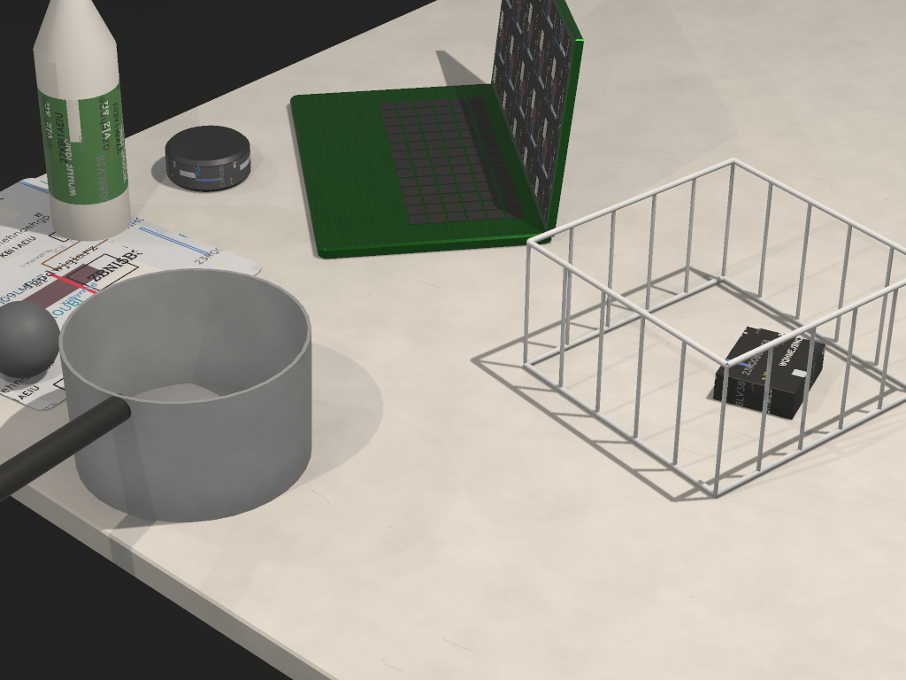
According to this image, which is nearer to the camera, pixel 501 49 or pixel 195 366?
pixel 195 366

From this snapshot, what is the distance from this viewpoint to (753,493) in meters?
1.713

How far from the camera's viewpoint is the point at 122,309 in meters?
1.770

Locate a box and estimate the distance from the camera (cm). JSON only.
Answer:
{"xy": [782, 373], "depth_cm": 181.0}

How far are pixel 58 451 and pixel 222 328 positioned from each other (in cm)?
29.2

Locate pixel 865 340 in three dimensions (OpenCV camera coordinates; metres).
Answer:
(0.369, 0.000, 1.905)

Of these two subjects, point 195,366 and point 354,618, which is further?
point 195,366

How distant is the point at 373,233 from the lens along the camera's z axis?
2.037 meters

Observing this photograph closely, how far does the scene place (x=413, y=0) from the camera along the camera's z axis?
422.5 cm

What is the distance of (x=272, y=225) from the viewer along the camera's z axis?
2.073 metres

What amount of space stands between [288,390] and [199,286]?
0.558 ft

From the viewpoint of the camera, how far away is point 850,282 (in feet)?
6.524

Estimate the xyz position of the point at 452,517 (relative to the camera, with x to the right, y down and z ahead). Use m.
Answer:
(0.000, 0.140, 1.684)

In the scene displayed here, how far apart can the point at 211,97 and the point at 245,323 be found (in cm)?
212.1

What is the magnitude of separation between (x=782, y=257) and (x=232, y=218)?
0.534 meters

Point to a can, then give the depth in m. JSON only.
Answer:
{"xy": [208, 158], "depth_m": 2.113}

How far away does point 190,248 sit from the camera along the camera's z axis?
2.031 m

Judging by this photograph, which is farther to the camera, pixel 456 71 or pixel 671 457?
pixel 456 71

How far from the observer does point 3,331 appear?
180.1cm
